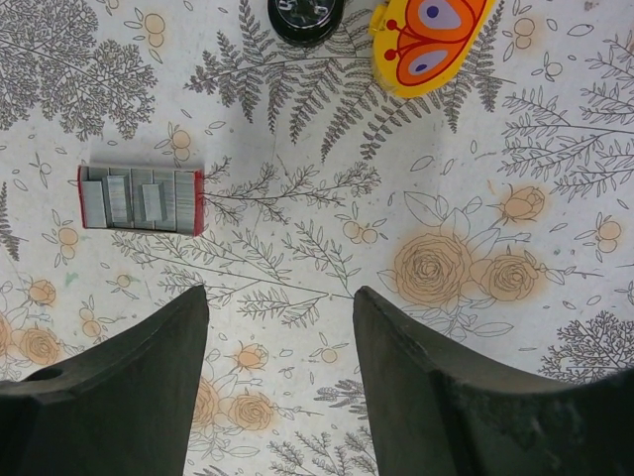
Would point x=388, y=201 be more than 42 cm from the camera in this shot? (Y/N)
N.
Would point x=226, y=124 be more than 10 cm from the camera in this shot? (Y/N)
Y.
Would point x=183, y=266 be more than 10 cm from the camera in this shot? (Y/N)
Y.
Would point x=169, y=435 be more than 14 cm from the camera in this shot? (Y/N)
N.
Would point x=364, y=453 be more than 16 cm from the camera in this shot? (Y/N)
Y.
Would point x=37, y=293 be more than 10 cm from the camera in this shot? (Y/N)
Y.
